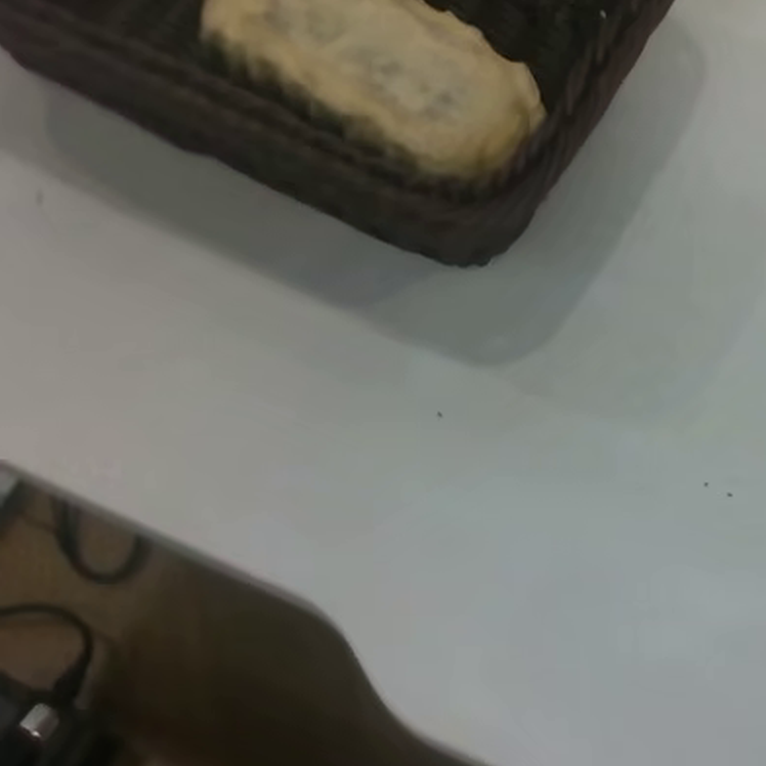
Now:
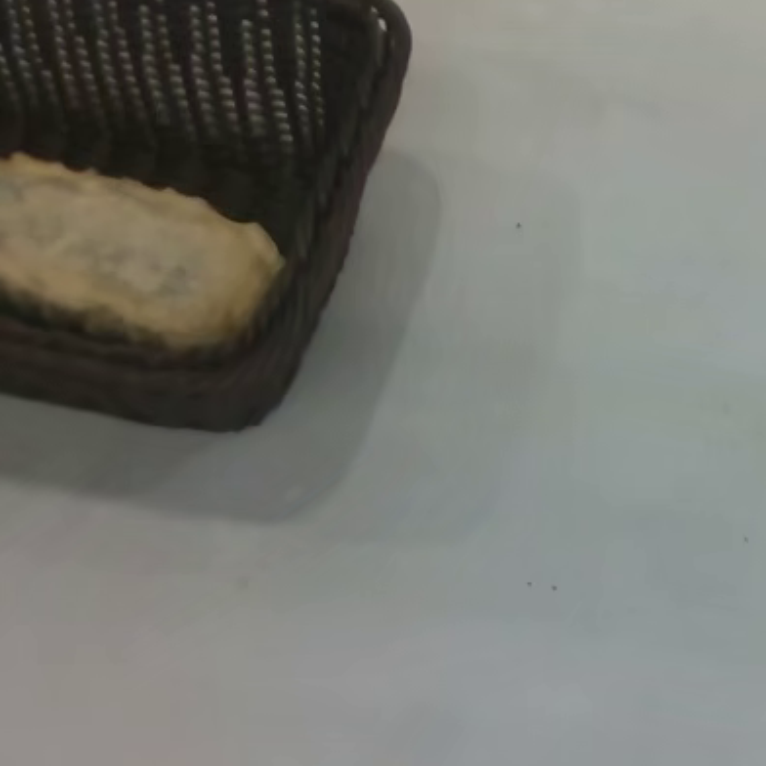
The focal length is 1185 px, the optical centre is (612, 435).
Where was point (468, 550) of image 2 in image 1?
[656, 435]
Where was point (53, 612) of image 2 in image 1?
[263, 399]
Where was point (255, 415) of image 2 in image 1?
[482, 255]
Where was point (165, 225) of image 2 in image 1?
[439, 48]
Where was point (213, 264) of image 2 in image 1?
[478, 97]
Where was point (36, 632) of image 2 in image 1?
[244, 413]
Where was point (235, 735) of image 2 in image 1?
[404, 555]
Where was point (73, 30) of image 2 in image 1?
out of view
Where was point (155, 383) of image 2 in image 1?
[406, 204]
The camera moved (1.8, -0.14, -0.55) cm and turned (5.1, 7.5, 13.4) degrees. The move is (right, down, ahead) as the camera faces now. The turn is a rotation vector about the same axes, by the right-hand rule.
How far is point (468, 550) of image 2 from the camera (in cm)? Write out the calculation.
In image 1: (656, 435)
Lens distortion: small
Without the rotation = (656, 435) rotated by (-5.1, -7.5, -13.4) degrees = (513, 548)
Parallax in x = 513 − 468 = 45 px
Pixels from centre = 513 − 612 = -99 px
Depth = (focal length × move right − pixels from centre × move ahead) / parallax = (1185 × 1.8 − (-99) × (-0.55)) / 45 = (2133 − 54.45) / 45 = 2078.55 / 45 = 46.2 cm
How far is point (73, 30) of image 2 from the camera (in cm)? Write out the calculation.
In image 1: out of view, so can't triangulate
Depth by eye ≈ 51.2 cm
